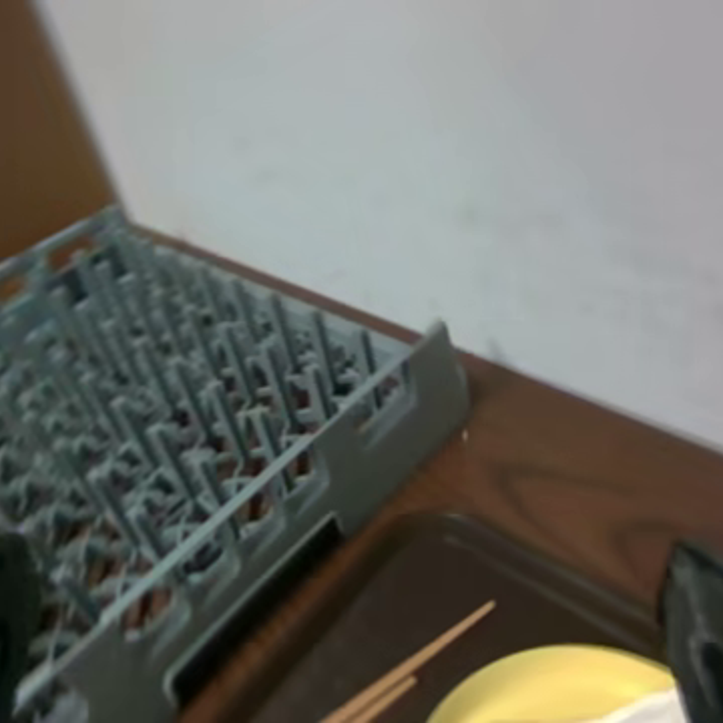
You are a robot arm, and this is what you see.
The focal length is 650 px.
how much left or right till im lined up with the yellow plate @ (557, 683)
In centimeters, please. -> 11.9 centimeters right.
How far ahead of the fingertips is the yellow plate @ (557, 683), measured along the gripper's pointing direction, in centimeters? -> Approx. 18.0 centimeters.
